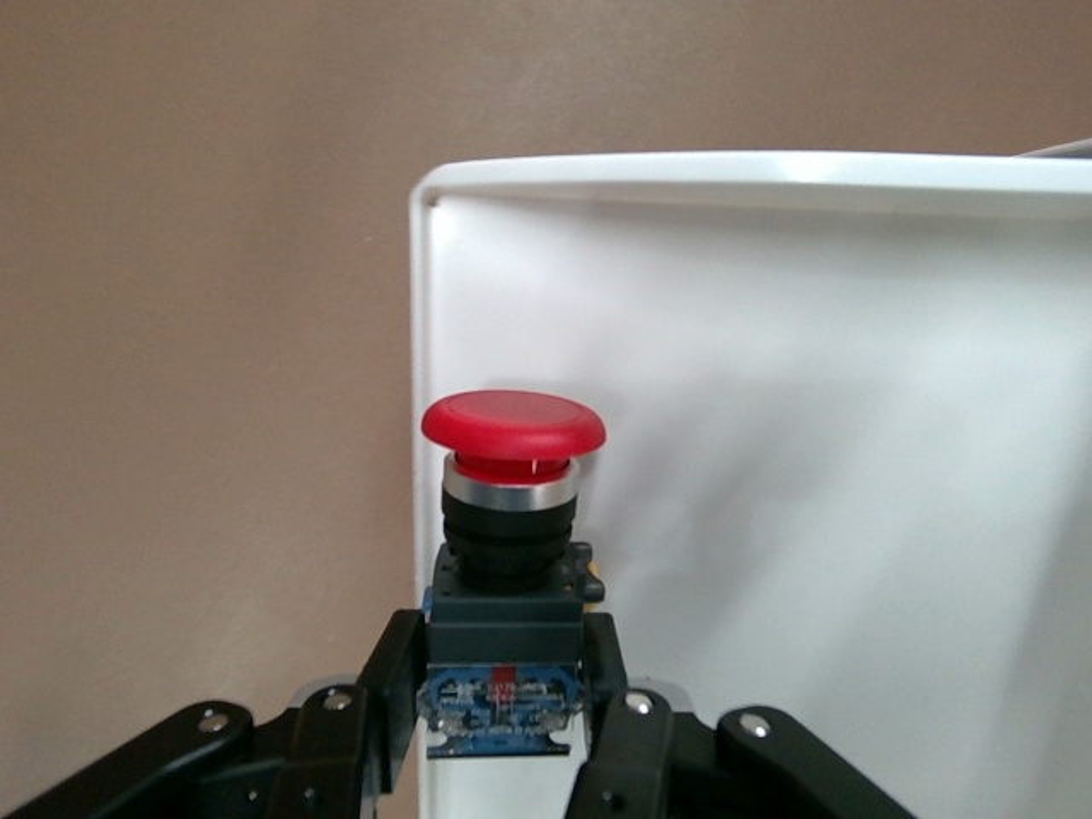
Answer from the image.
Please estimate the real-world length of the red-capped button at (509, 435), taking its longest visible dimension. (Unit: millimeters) That's around 36 millimeters.
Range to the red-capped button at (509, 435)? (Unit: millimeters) Roughly 129 millimeters from the viewpoint.
